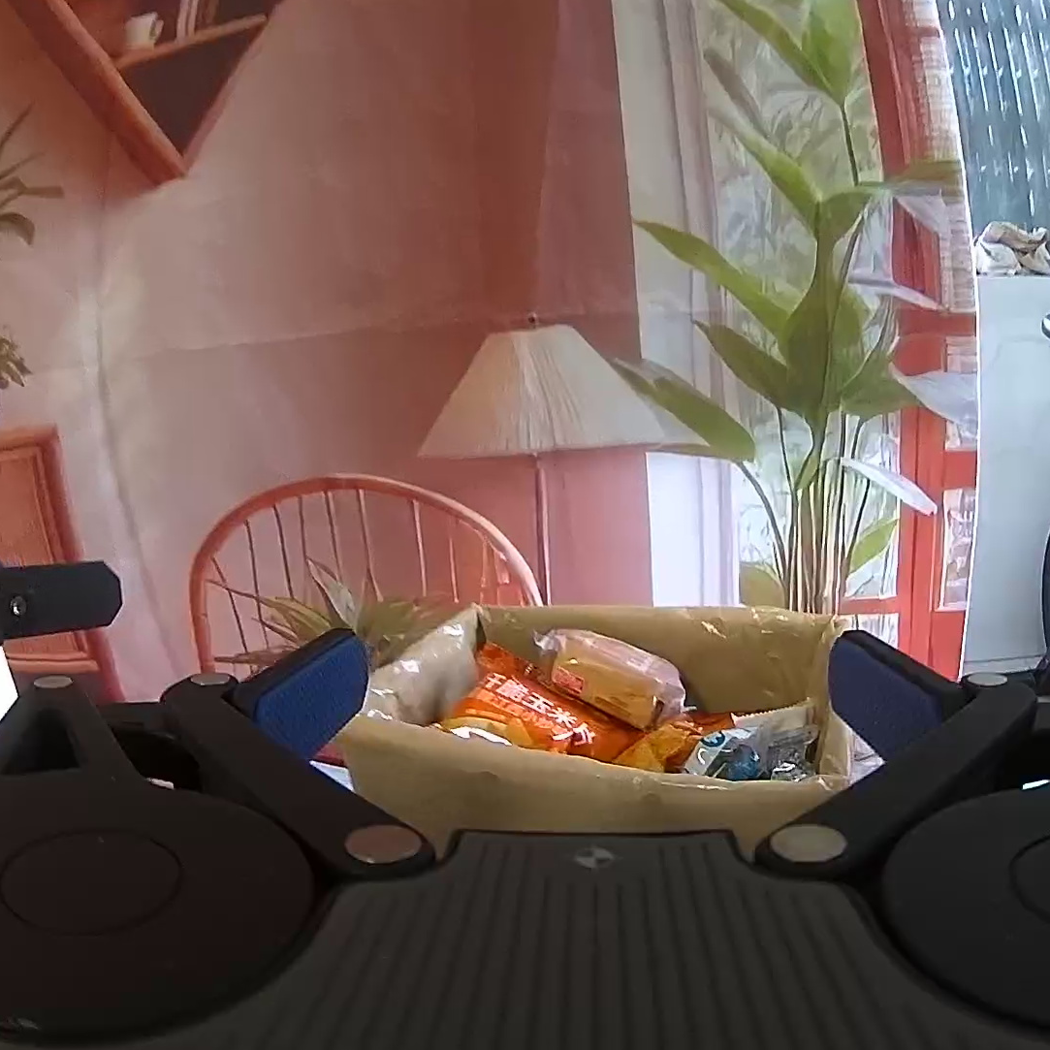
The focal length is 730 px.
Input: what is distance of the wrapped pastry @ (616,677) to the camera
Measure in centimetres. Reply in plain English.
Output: The wrapped pastry @ (616,677) appears at a camera distance of 46.2 cm.
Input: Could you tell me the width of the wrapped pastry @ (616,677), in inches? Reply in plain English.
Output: The real-world width of the wrapped pastry @ (616,677) is close to 1.9 in.
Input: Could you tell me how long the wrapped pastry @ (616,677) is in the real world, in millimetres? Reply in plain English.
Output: Physically, the wrapped pastry @ (616,677) is about 113 mm in length.
